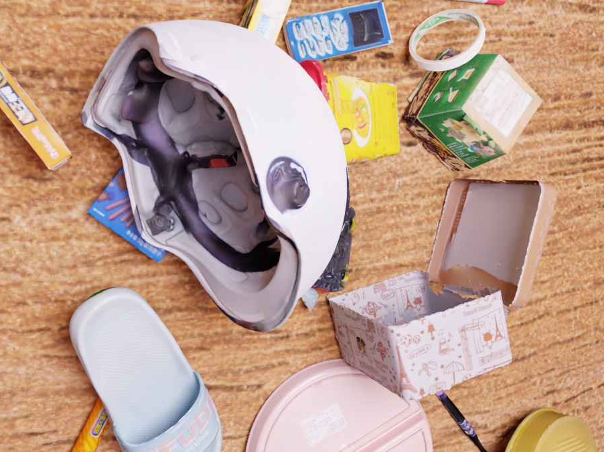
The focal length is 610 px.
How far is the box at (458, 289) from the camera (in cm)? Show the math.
Edge pixels: (365, 374), (556, 192)
Real size ~ 28.8 cm
Apparent size = sqrt((556 - 365)**2 + (374 - 192)**2) = 264 px
Distance from the camera = focal length * real size / apparent size = 610 * 28.8 / 264 = 66.5 cm
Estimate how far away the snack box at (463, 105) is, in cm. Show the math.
Edge pixels: (424, 147), (509, 63)
Real size ~ 13.7 cm
Apparent size = sqrt((509 - 424)**2 + (147 - 63)**2) = 120 px
Distance from the camera = focal length * real size / apparent size = 610 * 13.7 / 120 = 69.6 cm
